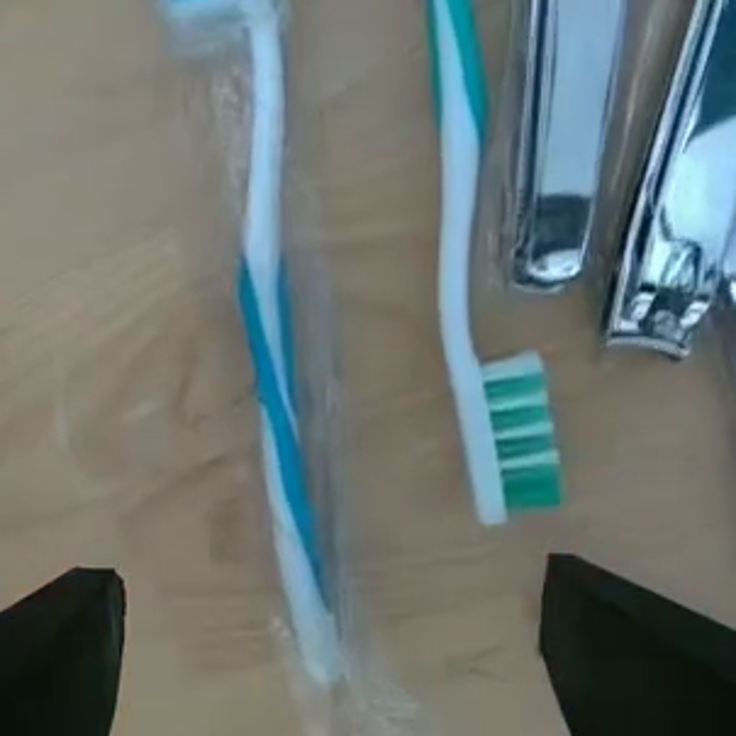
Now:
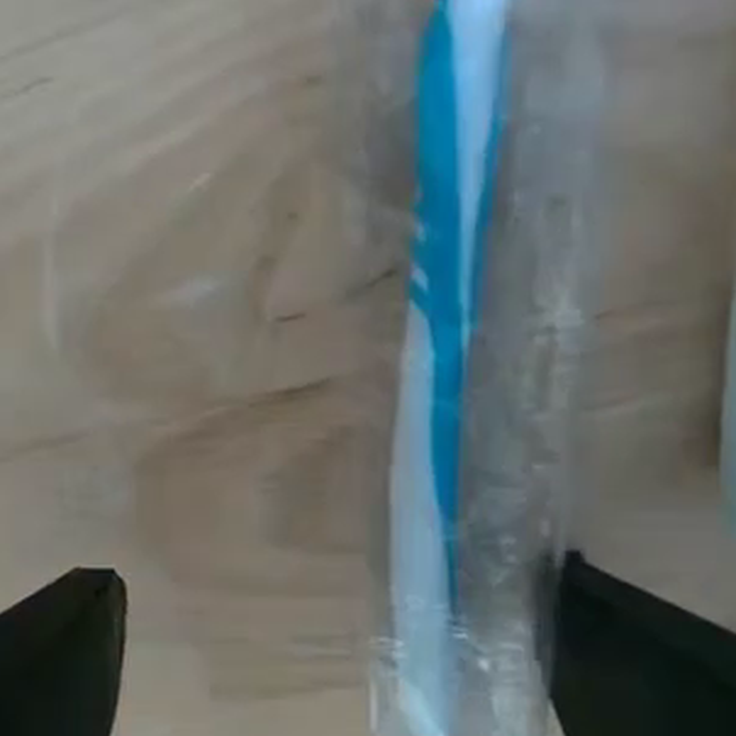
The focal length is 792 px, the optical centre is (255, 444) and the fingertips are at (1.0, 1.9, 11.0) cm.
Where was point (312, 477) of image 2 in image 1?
[230, 514]
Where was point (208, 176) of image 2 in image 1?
[143, 342]
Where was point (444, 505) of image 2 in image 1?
[301, 527]
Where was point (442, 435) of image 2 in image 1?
[290, 483]
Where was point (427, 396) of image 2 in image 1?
[276, 460]
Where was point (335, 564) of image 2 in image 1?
[254, 569]
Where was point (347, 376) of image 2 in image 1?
[239, 450]
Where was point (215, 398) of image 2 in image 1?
[165, 471]
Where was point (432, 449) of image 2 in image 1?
[285, 493]
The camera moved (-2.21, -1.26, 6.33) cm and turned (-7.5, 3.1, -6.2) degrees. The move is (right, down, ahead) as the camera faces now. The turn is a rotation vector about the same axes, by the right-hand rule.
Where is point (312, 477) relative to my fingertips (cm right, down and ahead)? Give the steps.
Match in image 1: (230, 514)
Lens distortion: small
With the camera's turn undone = (230, 514) rotated by (7.5, -3.1, 6.2) degrees = (185, 405)
Disparity in x = 185 - 312 = -127 px
Pixels from centre = 185 - 255 = -70 px
Depth = (focal length × move right - pixels from centre × move ahead) / disparity = (792 × (-2.21) - (-70) × 6.33) / (-127) = (-1750.32 - (-443.1)) / (-127) = -1307.22 / (-127) = 10.3 cm
Right of the camera = (x - centre x) × depth / focal length = (312 - 255) × 10.3 / 792 = 0.7 cm
Down from the camera = (y - centre y) × depth / focal length = (477 - 444) × 10.3 / 792 = 0.4 cm
Offset = (right, down, depth) - fingertips = (0.7, 0.4, 10.3) - (1.0, 1.9, 11.0) = (-0.3, -1.5, -0.7) cm
Would closing now pinch that exact spot? maybe
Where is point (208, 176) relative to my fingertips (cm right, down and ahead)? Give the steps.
Match in image 1: (143, 342)
Lens distortion: small
With the camera's turn undone = (143, 342) rotated by (7.5, -3.1, 6.2) degrees = (113, 218)
Disparity in x = 113 - 208 = -95 px
Pixels from centre = 113 - 255 = -142 px
Depth = (focal length × move right - pixels from centre × move ahead) / disparity = (792 × (-2.21) - (-142) × 6.33) / (-95) = (-1750.32 - (-898.86)) / (-95) = -851.46 / (-95) = 9.0 cm
Right of the camera = (x - centre x) × depth / focal length = (208 - 255) × 9.0 / 792 = -0.5 cm
Down from the camera = (y - centre y) × depth / focal length = (176 - 444) × 9.0 / 792 = -3.0 cm
Offset = (right, down, depth) - fingertips = (-0.5, -3.0, 9.0) - (1.0, 1.9, 11.0) = (-1.5, -4.9, -2.0) cm
Would closing now pinch that exact spot? no
